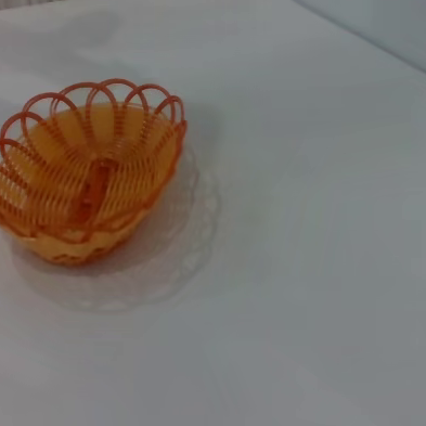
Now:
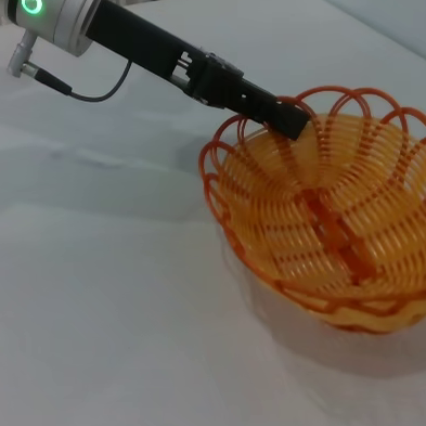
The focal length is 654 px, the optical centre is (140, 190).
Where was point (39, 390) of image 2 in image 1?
[6, 351]
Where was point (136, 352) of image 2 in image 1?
[98, 312]
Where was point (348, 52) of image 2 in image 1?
[296, 34]
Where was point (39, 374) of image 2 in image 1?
[6, 336]
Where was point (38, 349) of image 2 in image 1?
[4, 314]
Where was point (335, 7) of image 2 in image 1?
out of view
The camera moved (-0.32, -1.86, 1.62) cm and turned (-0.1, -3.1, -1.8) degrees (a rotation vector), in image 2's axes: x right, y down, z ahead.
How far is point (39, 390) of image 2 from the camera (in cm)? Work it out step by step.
In image 1: (6, 351)
Lens distortion: small
With the camera's turn undone = (6, 351) rotated by (0.1, 3.1, 1.8) degrees = (38, 345)
Parallax in y = 345 - 390 = -45 px
Pixels from centre = 345 - 190 = 155 px
Depth = (focal length * move down - pixels from centre * move ahead) / parallax = (654 * (-1.86) - 155 * 1.62) / (-45) = (-1216.44 - 251.1) / (-45) = -1467.54 / (-45) = 32.6 cm
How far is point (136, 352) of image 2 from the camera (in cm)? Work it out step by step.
In image 1: (98, 312)
Lens distortion: small
With the camera's turn undone = (98, 312) rotated by (0.1, 3.1, 1.8) degrees = (130, 310)
Parallax in y = 310 - 352 = -42 px
Pixels from centre = 310 - 190 = 120 px
Depth = (focal length * move down - pixels from centre * move ahead) / parallax = (654 * (-1.86) - 120 * 1.62) / (-42) = (-1216.44 - 194.4) / (-42) = -1410.84 / (-42) = 33.6 cm
